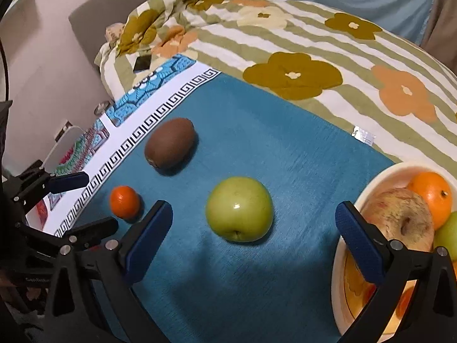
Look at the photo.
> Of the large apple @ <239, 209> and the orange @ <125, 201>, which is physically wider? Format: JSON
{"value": "large apple"}
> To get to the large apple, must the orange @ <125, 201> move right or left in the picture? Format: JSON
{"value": "right"}
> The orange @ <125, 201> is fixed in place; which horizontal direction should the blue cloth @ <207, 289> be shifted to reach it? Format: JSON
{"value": "left"}
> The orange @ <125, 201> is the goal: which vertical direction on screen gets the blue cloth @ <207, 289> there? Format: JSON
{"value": "up"}
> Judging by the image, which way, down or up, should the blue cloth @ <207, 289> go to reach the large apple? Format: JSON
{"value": "up"}
